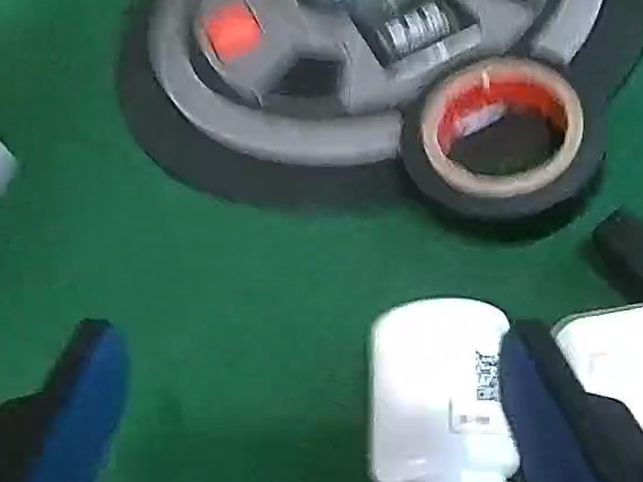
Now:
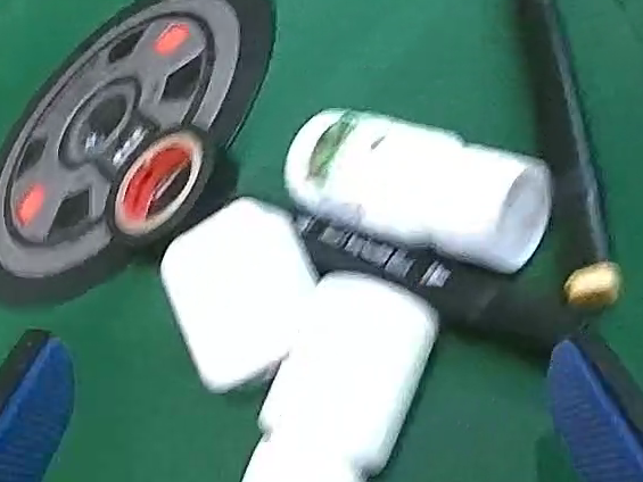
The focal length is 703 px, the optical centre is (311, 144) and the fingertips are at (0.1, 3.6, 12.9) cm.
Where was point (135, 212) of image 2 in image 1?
[445, 145]
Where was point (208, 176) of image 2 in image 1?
[594, 163]
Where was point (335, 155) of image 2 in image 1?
out of view
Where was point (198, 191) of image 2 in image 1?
[577, 180]
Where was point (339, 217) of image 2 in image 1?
out of view
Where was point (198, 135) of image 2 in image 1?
[568, 83]
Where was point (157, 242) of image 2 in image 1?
[477, 214]
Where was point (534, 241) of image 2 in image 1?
out of view
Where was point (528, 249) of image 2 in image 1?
out of view
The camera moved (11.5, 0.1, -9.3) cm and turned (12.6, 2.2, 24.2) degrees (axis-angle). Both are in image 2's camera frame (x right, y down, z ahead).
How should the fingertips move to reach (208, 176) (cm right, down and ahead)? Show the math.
Same point in image 1: (594, 163)
Lens distortion: significant, but it mostly cancels in the depth
Corrected for the turn = (594, 163) rotated by (-12.6, -2.2, -24.2) degrees = (582, 201)
Shift in x = 582 - 208 = 374 px
Pixels from centre = 582 - 311 = 271 px
Depth = (focal length * move right - pixels from centre * move ahead) / shift = (703 * 11.5 - 271 * (-9.3)) / 374 = (8084.5 - (-2520.3)) / 374 = 10604.8 / 374 = 28.4 cm
Right of the camera = (x - centre x) * depth / focal length = (208 - 311) * 28.4 / 703 = -4.2 cm
Down from the camera = (y - centre y) * depth / focal length = (176 - 144) * 28.4 / 703 = 1.3 cm
Offset = (right, down, depth) - fingertips = (-4.2, 1.3, 28.4) - (0.1, 3.6, 12.9) = (-4.3, -2.3, 15.5) cm
Would the fingertips close on that exact spot? no
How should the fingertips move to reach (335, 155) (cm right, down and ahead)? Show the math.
Same point in image 1: out of view, so can't triangulate
Estimated depth ~ 21.7 cm
Right of the camera = (x - centre x) * depth / focal length = (335 - 311) * 21.7 / 703 = 0.7 cm
Down from the camera = (y - centre y) * depth / focal length = (155 - 144) * 21.7 / 703 = 0.3 cm
Offset = (right, down, depth) - fingertips = (0.7, 0.3, 21.7) - (0.1, 3.6, 12.9) = (0.6, -3.3, 8.8) cm
Would the fingertips close on that exact spot? no
